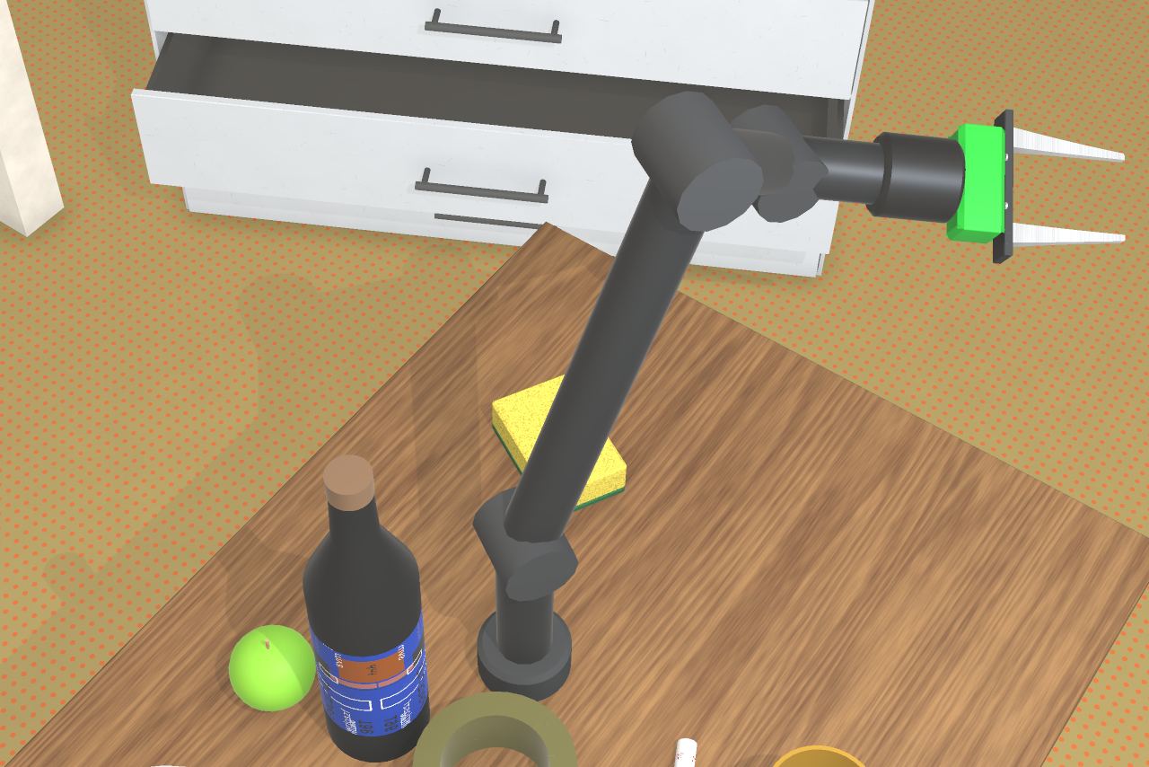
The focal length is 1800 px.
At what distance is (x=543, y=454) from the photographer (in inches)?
45.07

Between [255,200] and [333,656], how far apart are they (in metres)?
1.425

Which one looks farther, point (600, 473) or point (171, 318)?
point (171, 318)

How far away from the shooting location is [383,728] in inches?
49.48

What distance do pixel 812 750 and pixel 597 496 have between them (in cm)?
31.4

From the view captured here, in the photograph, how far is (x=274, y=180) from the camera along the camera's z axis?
2.318 meters

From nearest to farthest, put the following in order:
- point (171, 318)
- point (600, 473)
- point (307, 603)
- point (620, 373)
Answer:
point (620, 373) → point (307, 603) → point (600, 473) → point (171, 318)

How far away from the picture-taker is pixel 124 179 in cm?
259.5

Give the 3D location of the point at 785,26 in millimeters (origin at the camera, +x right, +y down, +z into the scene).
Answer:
(254, -430, 2164)

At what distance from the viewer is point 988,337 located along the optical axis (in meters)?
2.447

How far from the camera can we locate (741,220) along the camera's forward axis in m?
2.272

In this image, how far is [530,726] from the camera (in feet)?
4.143

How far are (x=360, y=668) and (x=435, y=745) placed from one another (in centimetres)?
9.9

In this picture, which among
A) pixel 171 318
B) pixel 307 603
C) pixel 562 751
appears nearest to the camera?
pixel 307 603

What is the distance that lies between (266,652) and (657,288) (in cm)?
43.9

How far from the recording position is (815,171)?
1170 millimetres

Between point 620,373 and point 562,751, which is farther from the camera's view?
point 562,751

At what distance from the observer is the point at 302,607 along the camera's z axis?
4.509ft

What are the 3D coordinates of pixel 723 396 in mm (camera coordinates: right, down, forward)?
(126, 11, 1514)

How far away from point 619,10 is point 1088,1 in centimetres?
107.5

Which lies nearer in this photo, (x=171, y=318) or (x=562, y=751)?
(x=562, y=751)

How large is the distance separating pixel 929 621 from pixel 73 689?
1.113m

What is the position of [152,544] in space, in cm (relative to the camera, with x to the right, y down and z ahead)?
(-51.8, 19.8, 220.3)
